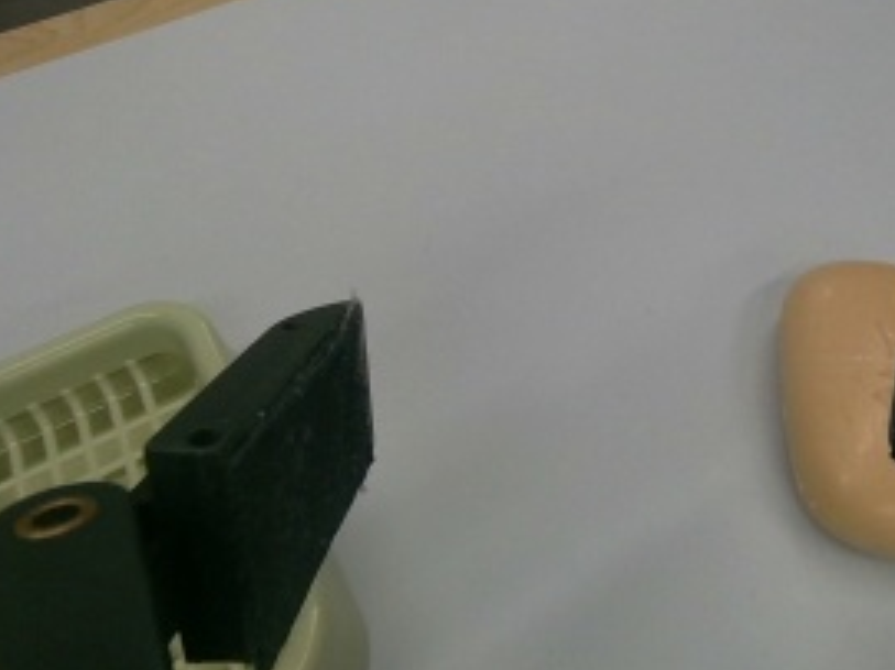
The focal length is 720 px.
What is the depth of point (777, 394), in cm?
21.7
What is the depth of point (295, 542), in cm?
7.5
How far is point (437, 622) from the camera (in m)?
0.18
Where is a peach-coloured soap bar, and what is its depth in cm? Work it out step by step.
Pixel: (847, 301)
Opposite edges: (855, 260), (878, 553)
Size in pixels = sqrt((878 - 855)^2 + (553 - 260)^2) = 294 px
Real size: about 8.6 cm
Depth = focal length * real size / size in pixels = 720 * 8.6 / 294 = 21.1 cm
